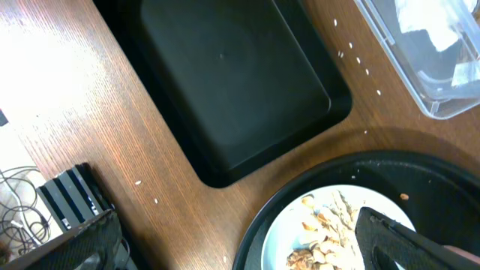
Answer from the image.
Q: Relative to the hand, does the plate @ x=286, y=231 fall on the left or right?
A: Right.
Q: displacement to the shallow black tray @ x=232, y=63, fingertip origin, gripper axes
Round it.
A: 0.01 m left, 0.02 m up, 0.23 m forward.
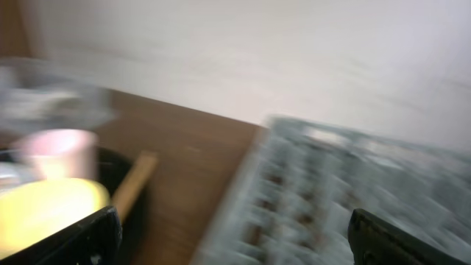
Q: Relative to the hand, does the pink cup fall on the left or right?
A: Left.
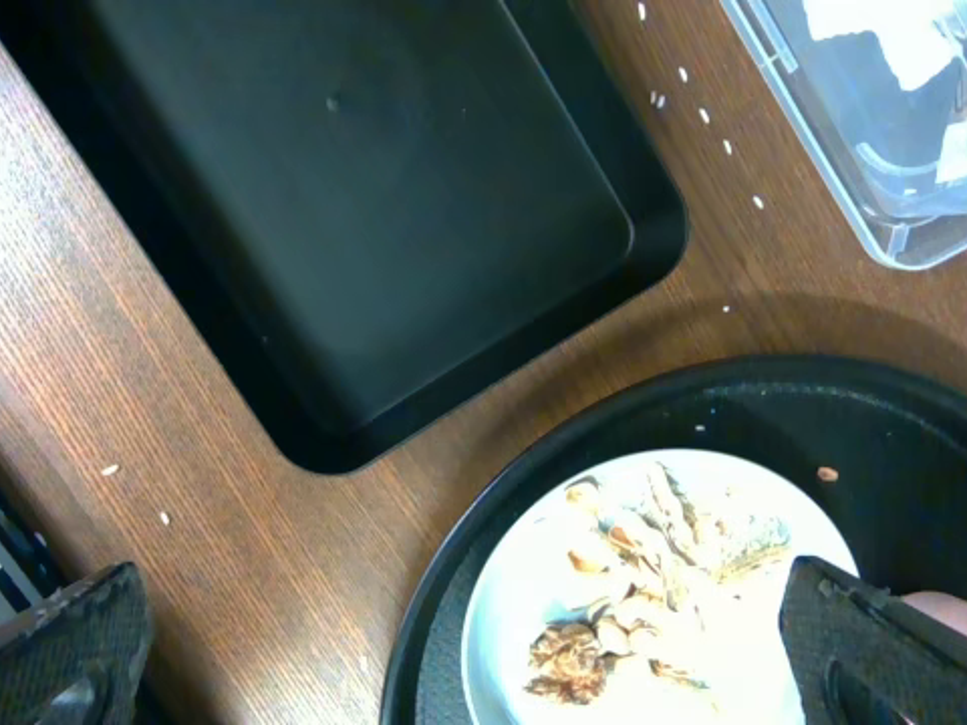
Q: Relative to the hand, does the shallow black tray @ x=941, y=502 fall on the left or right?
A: Right.
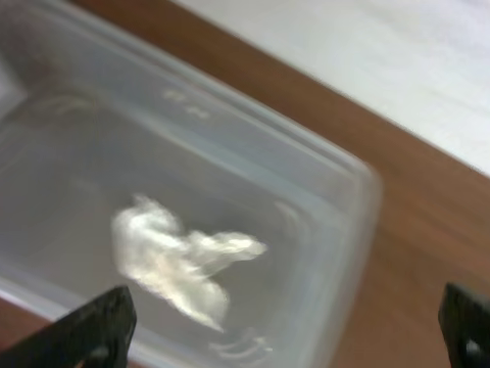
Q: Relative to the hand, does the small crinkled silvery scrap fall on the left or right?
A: Left.
